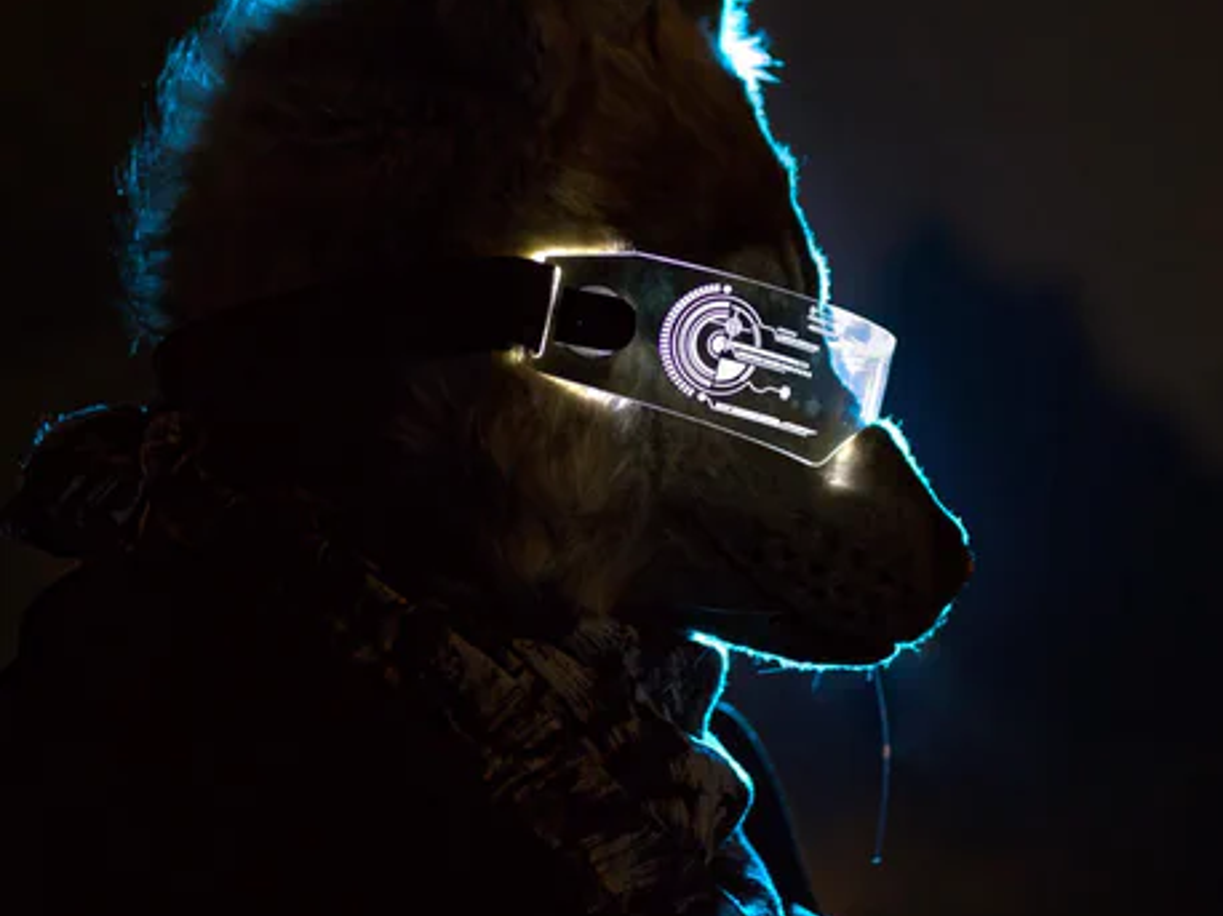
[request] What's the span of the cyberpunk visor @ (562, 337) along its longest direction? (Unit: centimetres)
[reply] 27.8 cm
[request] Please compute the straight-line distance between the visor lens @ (730, 353) and the cyberpunk visor @ (562, 337). (Unit: centimetres)
[reply] 6.9 cm
